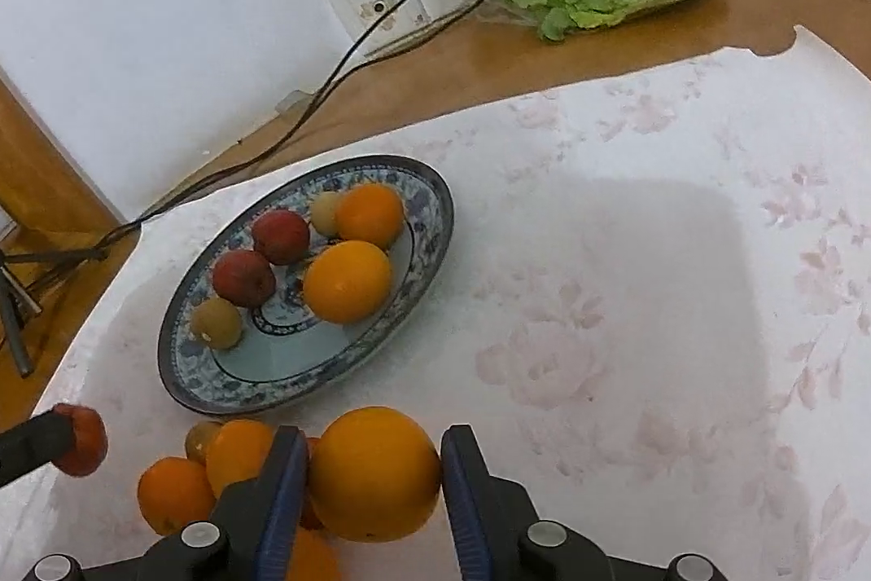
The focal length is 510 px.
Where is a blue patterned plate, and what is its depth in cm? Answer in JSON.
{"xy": [287, 354], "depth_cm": 23.0}
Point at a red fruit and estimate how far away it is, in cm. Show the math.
Position in the image: (242, 273)
Opposite edges: (243, 249), (243, 306)
Size in pixels = 306 - 249 = 57 px
True size ~ 2.9 cm
Distance = focal length * true size / size in pixels = 510 * 2.9 / 57 = 25.9 cm
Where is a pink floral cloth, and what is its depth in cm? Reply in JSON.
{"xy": [722, 310], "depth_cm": 14.8}
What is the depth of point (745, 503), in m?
0.11
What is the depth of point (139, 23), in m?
0.41
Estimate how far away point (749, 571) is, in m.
0.10
